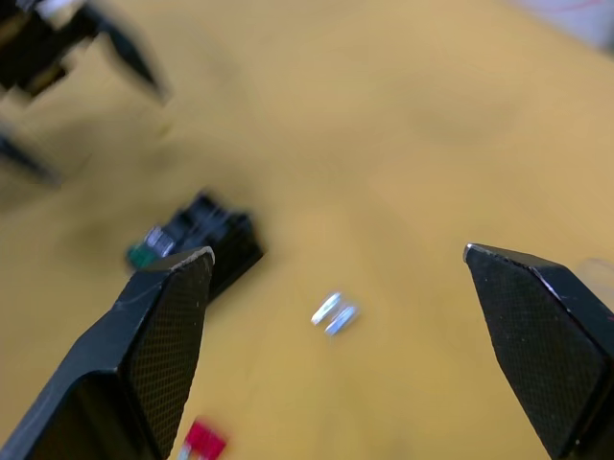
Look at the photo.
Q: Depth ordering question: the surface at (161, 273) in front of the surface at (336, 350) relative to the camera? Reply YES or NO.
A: YES
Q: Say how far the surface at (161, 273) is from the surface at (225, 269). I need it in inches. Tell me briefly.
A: Straight line: 5.3 inches.
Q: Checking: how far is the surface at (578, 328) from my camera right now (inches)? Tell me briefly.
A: It's about 2.4 inches away.
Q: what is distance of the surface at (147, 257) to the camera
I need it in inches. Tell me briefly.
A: Somewhere near 7.7 inches.
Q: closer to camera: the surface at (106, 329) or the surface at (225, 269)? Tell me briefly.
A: That would be the surface at (106, 329).
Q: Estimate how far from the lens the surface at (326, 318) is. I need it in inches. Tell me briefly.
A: I'd estimate 7.7 inches.
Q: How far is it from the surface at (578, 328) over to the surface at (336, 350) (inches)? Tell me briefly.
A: Estimated: 5.2 inches.
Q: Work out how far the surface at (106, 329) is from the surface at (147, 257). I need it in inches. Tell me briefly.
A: roughly 5.6 inches
